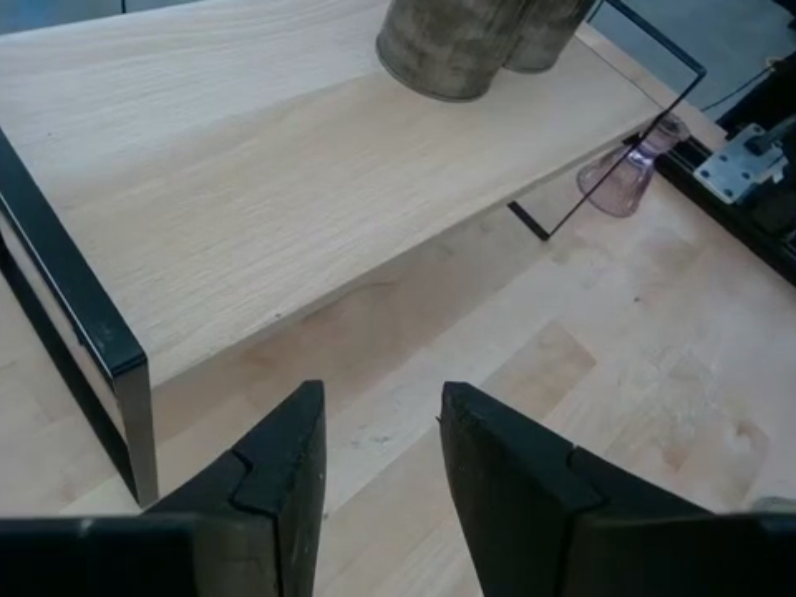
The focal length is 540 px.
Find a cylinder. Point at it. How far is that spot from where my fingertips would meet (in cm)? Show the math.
Where the fingertips would meet: pixel (379, 398), depth ≈ 11.0 cm
Cylinder: pixel (448, 38), depth ≈ 28.5 cm
Ahead = object depth - fingertip depth = 28.5 - 11.0 = 17.5 cm
Right of the fingertips ≈ 5.4 cm
Down from the fingertips ≈ -16.1 cm
Distance = √(ahead² + right² + down²) = √(17.5² + 5.4² + (-16.1)²) = 24.4 cm
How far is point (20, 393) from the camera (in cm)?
31.5
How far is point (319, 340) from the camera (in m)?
0.38
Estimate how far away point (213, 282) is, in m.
0.21
